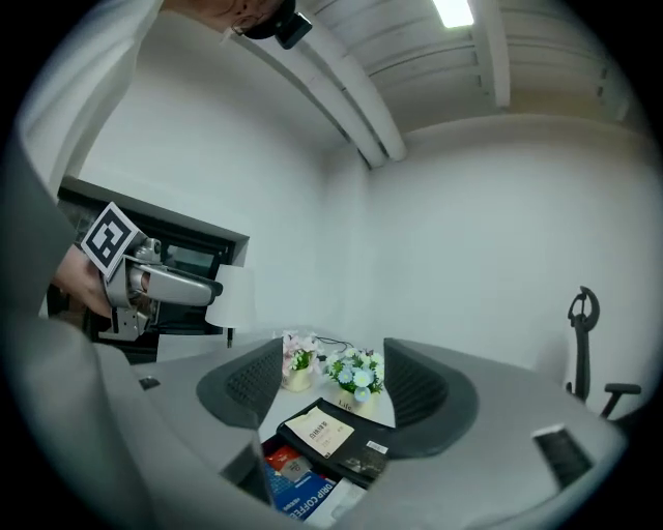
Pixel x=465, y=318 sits seventy-six centimetres from the camera.
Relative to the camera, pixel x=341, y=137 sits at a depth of one hundred thirty-four centimetres.
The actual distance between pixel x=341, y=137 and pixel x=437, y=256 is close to one hundred forty-five centimetres.
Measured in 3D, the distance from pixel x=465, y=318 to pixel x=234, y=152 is one hundred eighty-three centimetres.
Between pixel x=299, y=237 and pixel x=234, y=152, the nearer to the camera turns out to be pixel x=234, y=152.
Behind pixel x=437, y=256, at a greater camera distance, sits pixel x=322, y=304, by twenty-four centimetres.
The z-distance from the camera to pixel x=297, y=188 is one hundred twenty-three centimetres.
